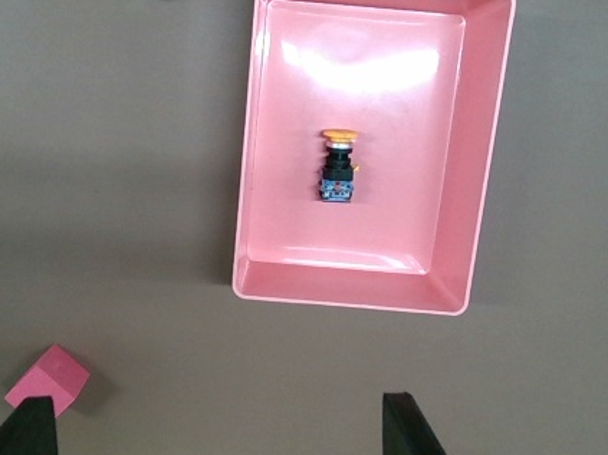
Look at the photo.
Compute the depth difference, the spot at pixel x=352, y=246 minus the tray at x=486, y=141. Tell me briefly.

Roughly 11.8 cm farther from the camera.

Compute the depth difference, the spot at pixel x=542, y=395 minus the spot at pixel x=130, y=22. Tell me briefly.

Roughly 13.5 cm farther from the camera.

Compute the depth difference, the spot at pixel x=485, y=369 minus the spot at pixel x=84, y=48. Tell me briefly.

Roughly 11.9 cm farther from the camera.

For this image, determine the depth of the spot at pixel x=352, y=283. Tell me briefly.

Roughly 63.4 cm from the viewpoint.

